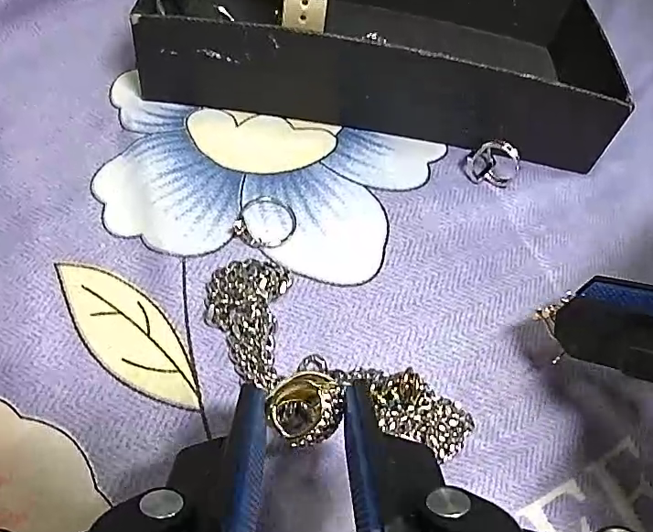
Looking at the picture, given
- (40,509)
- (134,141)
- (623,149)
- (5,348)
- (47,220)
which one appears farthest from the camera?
(623,149)

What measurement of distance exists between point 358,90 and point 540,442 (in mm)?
139

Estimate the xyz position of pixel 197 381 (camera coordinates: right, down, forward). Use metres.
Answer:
(-0.036, 0.032, 0.151)

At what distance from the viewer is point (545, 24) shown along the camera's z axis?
0.263 meters

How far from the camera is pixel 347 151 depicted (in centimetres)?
21.2

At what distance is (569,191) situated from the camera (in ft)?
0.725

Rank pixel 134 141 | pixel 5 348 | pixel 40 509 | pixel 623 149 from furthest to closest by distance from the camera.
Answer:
pixel 623 149 > pixel 134 141 > pixel 5 348 > pixel 40 509

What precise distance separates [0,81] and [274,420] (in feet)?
0.593

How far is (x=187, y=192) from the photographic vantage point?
188 millimetres

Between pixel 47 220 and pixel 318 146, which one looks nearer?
pixel 47 220

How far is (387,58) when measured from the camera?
0.190 meters

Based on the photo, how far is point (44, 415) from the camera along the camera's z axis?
136 mm

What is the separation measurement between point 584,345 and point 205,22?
16.0 cm

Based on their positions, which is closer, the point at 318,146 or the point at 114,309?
the point at 114,309

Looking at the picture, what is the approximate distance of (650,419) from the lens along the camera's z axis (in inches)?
6.57

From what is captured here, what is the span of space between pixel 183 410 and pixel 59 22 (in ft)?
0.627

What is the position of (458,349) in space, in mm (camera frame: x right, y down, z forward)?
(42, 26, 172)

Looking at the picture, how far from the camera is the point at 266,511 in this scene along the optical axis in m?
0.134

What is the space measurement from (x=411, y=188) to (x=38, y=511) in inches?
6.41

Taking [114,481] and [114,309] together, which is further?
[114,309]

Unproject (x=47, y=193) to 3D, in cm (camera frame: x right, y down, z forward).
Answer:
(-9.7, -2.5, 17.8)

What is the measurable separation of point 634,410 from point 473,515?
0.125 meters

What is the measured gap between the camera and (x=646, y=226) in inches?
8.56
